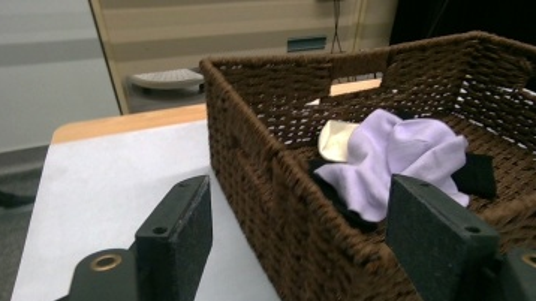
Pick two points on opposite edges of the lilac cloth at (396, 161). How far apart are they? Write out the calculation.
True size ≈ 13.8 cm
Opposite edges: (320, 176), (466, 149)
Size in pixels = sqrt((466 - 320)^2 + (176 - 149)^2) = 148 px
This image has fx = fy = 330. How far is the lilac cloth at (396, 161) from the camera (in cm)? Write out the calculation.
Depth = focal length * true size / size in pixels = 330 * 13.8 / 148 = 30.8 cm
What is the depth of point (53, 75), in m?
1.229
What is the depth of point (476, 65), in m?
0.437
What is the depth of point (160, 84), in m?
1.802
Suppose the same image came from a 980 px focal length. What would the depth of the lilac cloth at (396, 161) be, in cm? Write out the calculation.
Depth = focal length * true size / size in pixels = 980 * 13.8 / 148 = 91.4 cm
